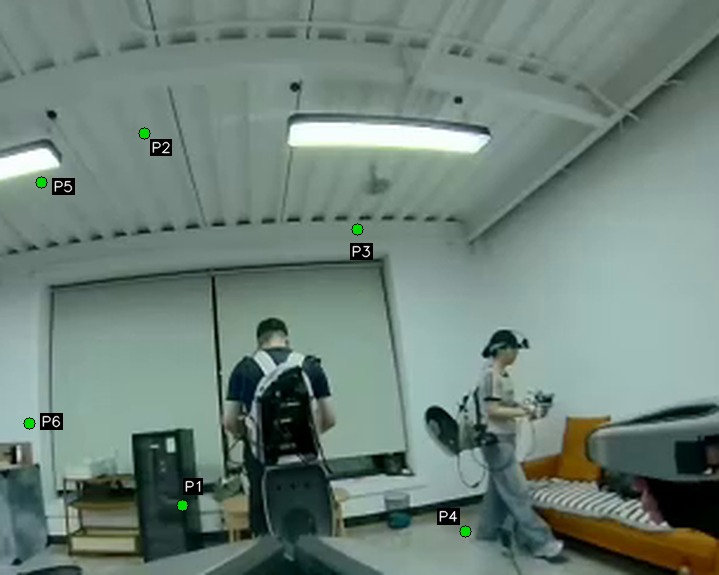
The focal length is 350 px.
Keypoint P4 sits 2.5 m from the camera.
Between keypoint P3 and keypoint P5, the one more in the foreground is keypoint P5.
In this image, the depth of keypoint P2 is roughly 2.0 m.
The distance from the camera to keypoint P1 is 2.0 m.
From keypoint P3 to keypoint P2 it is 2.3 m.
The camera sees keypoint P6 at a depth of 2.3 m.
